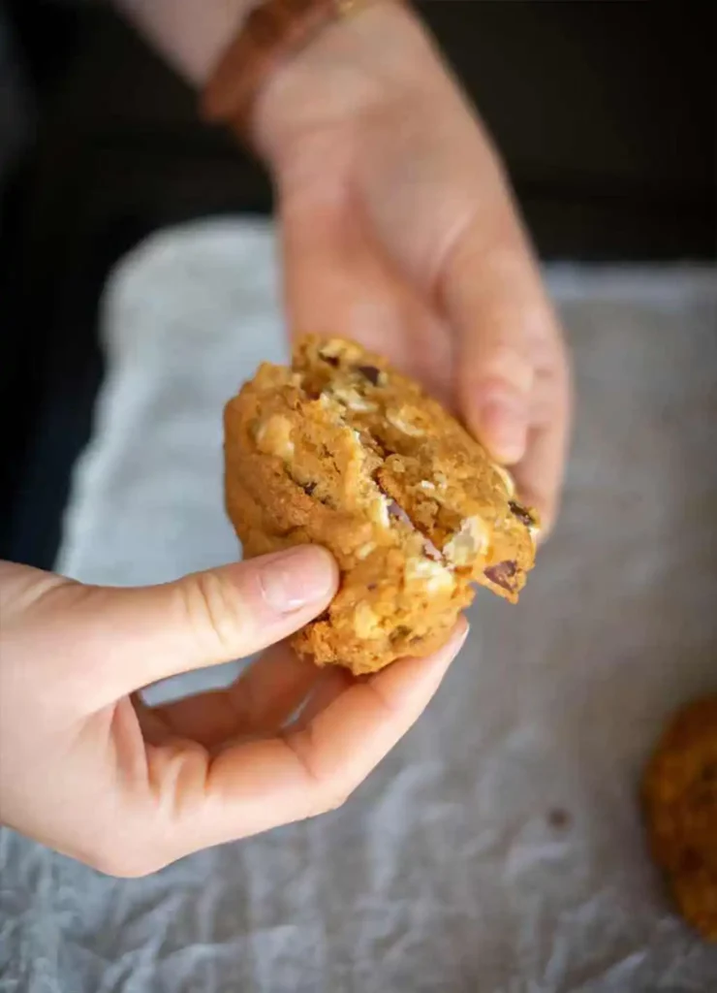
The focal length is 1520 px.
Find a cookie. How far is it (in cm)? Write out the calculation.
Pixel: (373, 500)
Edge pixels: (260, 369), (462, 608)
Span in the image = √((462 - 260)² + (608 - 369)²) = 313 px
Real span ≈ 6.6 cm
Distance = focal length × real span / span in the image = 1520 × 6.6 / 313 = 32.1 cm
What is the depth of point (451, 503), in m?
0.318
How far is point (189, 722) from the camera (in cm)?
36.0
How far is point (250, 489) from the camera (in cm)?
33.5
